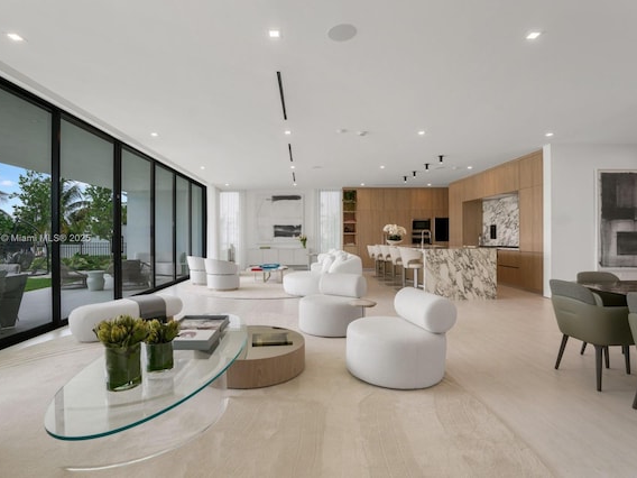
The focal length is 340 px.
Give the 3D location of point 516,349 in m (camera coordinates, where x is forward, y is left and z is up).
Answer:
(3.79, -2.14, -1.20)

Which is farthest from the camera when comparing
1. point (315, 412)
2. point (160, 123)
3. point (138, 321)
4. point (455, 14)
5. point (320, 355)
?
point (160, 123)

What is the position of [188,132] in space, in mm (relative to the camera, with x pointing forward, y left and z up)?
(5914, 2281, 1860)

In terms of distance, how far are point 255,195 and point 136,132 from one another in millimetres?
7081

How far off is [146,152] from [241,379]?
6.17 metres

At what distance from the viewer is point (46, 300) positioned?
4.38 meters

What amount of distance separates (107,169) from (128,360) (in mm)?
5259

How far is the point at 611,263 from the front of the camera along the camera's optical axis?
6.80 metres

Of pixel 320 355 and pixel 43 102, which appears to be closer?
pixel 320 355

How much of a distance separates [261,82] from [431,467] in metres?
3.96

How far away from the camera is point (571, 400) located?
8.65 feet

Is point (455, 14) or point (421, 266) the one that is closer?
point (455, 14)

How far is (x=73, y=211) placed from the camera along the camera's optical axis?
482 cm

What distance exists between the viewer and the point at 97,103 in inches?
177

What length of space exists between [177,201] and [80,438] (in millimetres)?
8838

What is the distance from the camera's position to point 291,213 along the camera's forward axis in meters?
12.8

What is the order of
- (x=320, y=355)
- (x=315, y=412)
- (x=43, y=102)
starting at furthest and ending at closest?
1. (x=43, y=102)
2. (x=320, y=355)
3. (x=315, y=412)

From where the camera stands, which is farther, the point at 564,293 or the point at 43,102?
the point at 43,102

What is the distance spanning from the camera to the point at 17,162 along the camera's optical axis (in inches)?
155

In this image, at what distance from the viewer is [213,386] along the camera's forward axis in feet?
8.43

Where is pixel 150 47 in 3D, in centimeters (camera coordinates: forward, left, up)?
(322, 161, 183)

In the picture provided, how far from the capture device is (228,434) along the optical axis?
2049 mm

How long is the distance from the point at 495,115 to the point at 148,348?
5.47 meters
